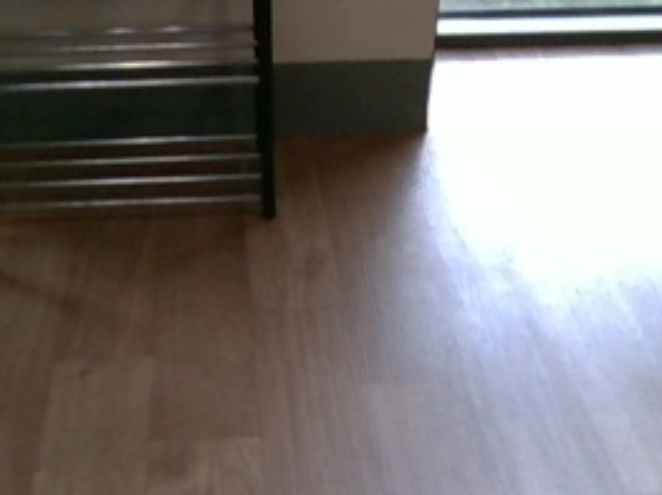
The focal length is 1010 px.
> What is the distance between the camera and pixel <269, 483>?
86.9 cm, roughly.
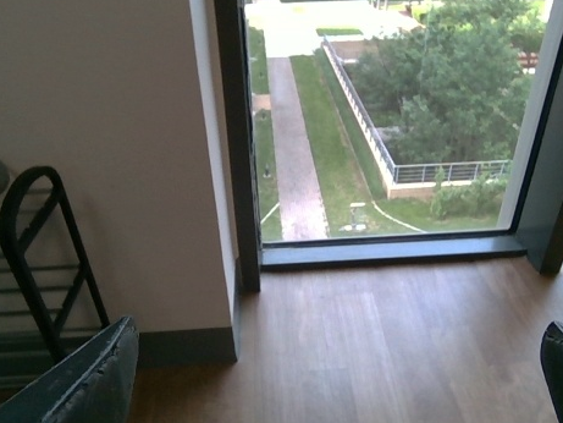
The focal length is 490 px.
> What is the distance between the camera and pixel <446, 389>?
98.6 cm, roughly.
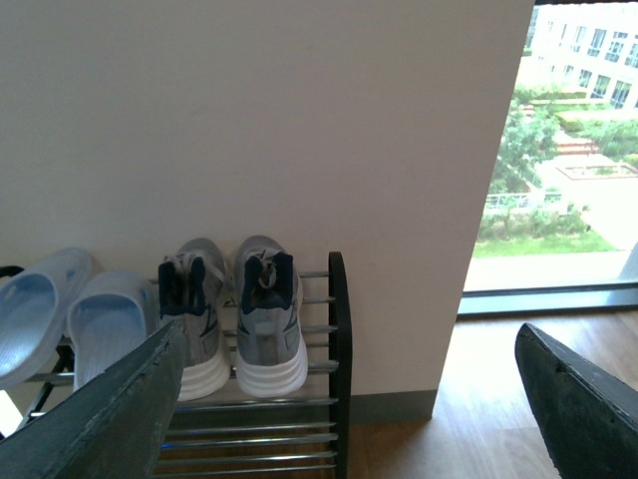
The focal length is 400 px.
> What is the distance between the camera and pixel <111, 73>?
48.1 cm, roughly.
